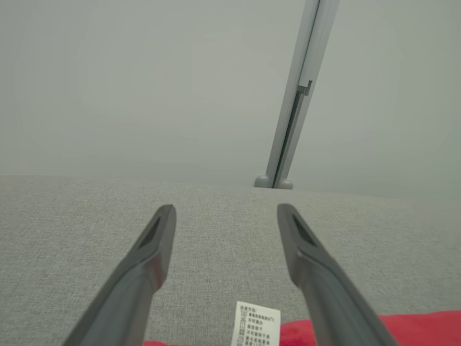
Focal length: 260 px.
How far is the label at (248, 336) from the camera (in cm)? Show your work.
True span ≈ 2.5 cm
Endpoints: (232, 334), (278, 341)
Span in pixels = √((278 - 232)² + (341 - 334)²) = 47 px
Depth = focal length · true span / span in pixels = 260 · 2.5 / 47 = 13.8 cm
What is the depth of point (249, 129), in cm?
67.3
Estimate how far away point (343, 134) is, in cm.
68.8
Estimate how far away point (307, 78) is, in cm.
61.3
